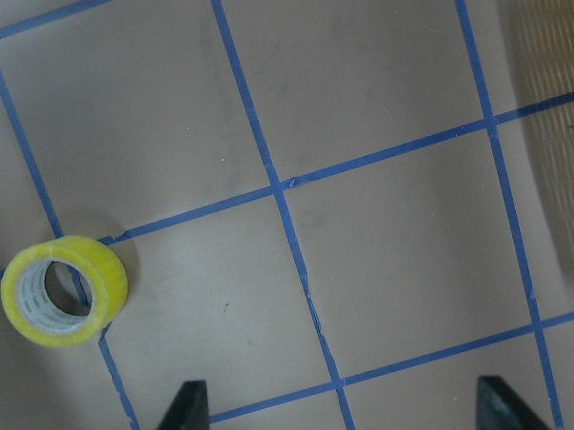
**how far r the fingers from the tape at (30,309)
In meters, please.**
0.433 m away.

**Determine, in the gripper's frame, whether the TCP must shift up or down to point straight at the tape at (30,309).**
The gripper should go down.

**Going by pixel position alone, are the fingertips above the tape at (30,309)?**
No.

